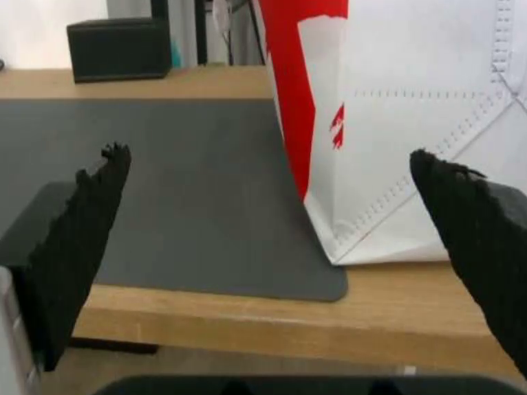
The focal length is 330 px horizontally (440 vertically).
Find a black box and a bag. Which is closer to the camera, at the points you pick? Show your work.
Black box: pixel (122, 48), depth: about 74.7 cm
Bag: pixel (417, 24), depth: about 22.6 cm
Compare the depths: 22.6 < 74.7
Closer: bag
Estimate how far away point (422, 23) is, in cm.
22.6
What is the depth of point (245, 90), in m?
0.71
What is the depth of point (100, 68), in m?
0.76
